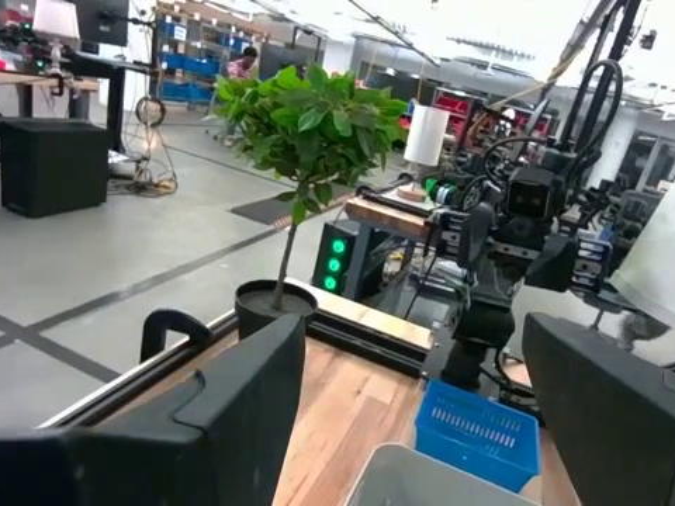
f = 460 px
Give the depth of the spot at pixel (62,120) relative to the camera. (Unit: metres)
3.39 m.
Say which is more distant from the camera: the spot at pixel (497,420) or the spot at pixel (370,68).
The spot at pixel (370,68).
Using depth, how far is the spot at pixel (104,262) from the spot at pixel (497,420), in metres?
2.71 m.
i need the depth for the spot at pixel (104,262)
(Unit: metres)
2.80 m.
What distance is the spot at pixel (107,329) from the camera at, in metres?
2.17 m.
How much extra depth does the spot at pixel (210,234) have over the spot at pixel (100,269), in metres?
0.84 m.
